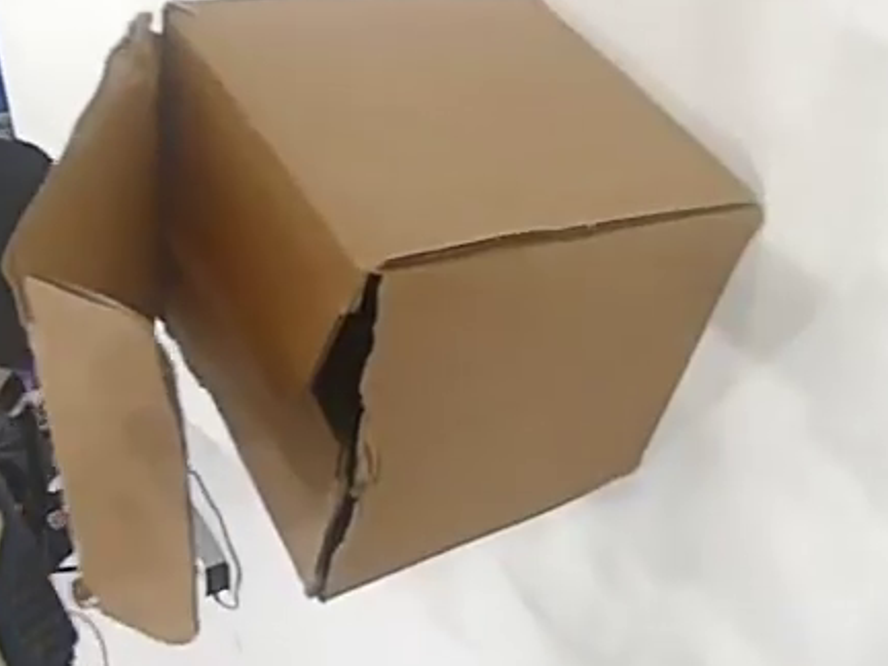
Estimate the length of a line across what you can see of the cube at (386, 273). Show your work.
Real size ≈ 12.5 cm
Edges: (37, 356), (752, 188)
Size in pixels = √((752 - 37)² + (356 - 188)²) = 734 px
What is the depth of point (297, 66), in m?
0.167
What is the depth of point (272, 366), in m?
0.163
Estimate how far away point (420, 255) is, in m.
0.143
